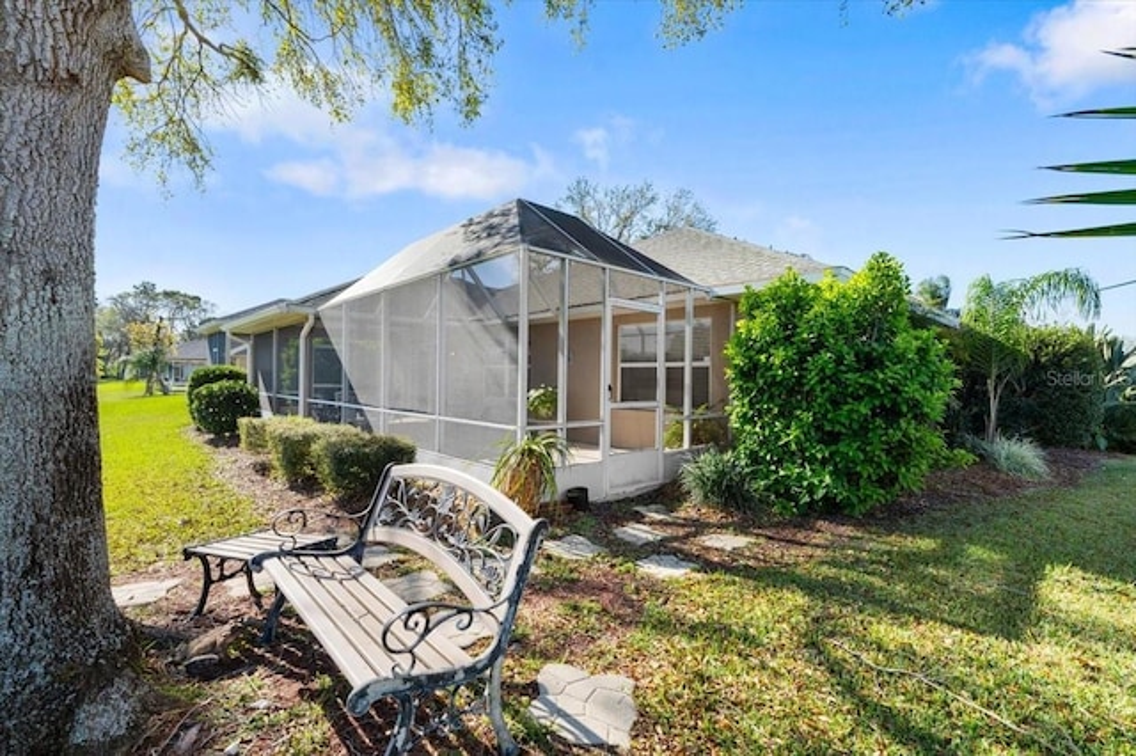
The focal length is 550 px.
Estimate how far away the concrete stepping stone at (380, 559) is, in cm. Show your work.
Opposite edges: (362, 565), (398, 555)
Real span ≈ 33.0 cm
Apparent span = sqrt((398 - 362)^2 + (565 - 555)^2) = 37 px
Distance = focal length * real span / apparent span = 550 * 33.0 / 37 = 490.5 cm
